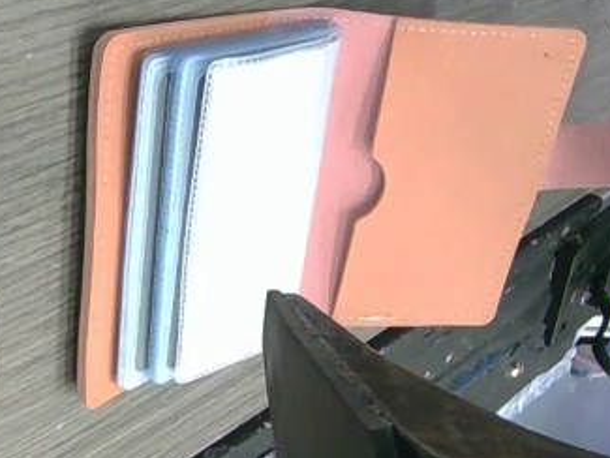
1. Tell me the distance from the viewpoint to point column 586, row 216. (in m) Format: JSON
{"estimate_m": 0.476}
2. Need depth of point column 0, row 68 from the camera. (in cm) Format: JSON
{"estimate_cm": 16.3}
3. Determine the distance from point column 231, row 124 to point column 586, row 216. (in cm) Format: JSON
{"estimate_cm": 31.9}
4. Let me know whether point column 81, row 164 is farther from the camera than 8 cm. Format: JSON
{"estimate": true}
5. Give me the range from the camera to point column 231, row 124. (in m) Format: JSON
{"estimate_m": 0.205}
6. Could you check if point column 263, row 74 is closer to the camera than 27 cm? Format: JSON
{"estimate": true}
